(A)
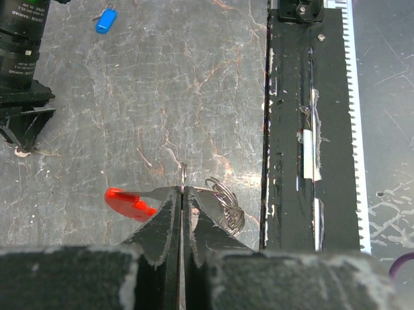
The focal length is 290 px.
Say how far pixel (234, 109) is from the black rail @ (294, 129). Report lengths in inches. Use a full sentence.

The segment joining pixel (234, 109) and the black rail @ (294, 129) has a length of 3.4 inches.

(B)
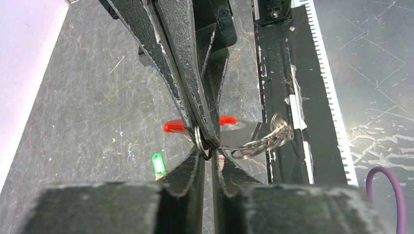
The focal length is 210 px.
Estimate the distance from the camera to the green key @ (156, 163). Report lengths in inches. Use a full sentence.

The estimated depth of the green key @ (156, 163) from the camera is 17.3 inches.

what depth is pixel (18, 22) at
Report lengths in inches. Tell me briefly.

From the lens, pixel (18, 22) is about 26.7 inches away.

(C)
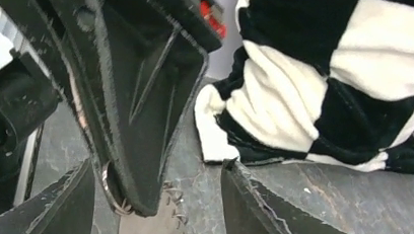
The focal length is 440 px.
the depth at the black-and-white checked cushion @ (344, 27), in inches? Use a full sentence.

The estimated depth of the black-and-white checked cushion @ (344, 27) from the camera is 20.8 inches.

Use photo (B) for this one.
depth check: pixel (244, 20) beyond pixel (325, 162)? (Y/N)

Y

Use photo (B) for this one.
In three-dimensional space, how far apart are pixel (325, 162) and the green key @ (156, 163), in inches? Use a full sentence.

Between pixel (325, 162) and the green key @ (156, 163), the distance is 12.4 inches.

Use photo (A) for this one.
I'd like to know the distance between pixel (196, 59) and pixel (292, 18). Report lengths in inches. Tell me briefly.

Straight-line distance, pixel (196, 59) to pixel (292, 18): 6.5 inches.

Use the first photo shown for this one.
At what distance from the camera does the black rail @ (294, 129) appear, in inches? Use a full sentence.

The distance from the camera to the black rail @ (294, 129) is 16.2 inches.

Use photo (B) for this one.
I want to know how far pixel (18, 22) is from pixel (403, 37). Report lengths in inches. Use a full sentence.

A straight line from pixel (18, 22) to pixel (403, 37) would be 40.4 inches long.

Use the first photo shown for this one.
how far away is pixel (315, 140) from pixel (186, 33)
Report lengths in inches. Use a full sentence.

A straight line from pixel (186, 33) to pixel (315, 140) would be 10.0 inches long.

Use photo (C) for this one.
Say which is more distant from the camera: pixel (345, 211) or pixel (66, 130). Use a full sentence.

Of pixel (345, 211) and pixel (66, 130), the one farther from the camera is pixel (345, 211).

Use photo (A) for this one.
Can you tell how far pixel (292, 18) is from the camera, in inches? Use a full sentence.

From where the picture was taken, pixel (292, 18) is about 18.3 inches away.

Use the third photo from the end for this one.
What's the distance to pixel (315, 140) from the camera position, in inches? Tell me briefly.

The camera is separated from pixel (315, 140) by 15.9 inches.

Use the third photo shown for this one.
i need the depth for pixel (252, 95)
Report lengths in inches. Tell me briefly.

The z-distance from the camera to pixel (252, 95) is 24.7 inches.

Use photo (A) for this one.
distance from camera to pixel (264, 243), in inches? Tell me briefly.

Looking through the camera, pixel (264, 243) is about 14.2 inches away.

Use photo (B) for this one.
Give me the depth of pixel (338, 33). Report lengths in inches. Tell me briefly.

Pixel (338, 33) has a depth from the camera of 16.4 inches.

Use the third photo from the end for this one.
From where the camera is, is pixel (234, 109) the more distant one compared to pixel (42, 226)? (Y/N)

Y

